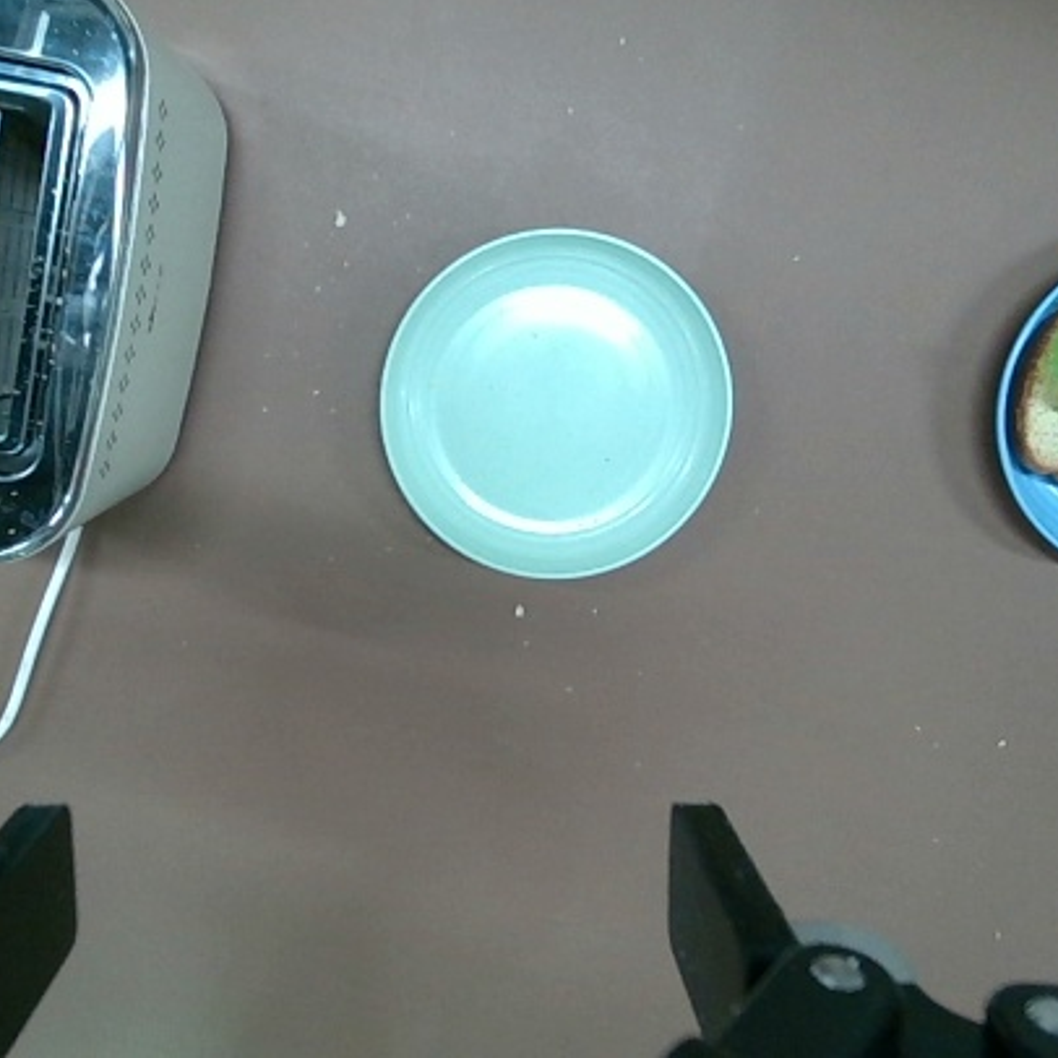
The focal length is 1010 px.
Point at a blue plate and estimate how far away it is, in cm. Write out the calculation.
Position in the image: (553, 405)
Edges: (381, 403), (730, 403)
Size in the image = 730 - 381 = 349 px
Actual size ≈ 19.8 cm
Depth = focal length * actual size / size in the image = 1010 * 19.8 / 349 = 57.3 cm
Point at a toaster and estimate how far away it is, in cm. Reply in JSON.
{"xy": [27, 407], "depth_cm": 41.1}
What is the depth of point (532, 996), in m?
0.642
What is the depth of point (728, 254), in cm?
58.2
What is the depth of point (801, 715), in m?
0.618
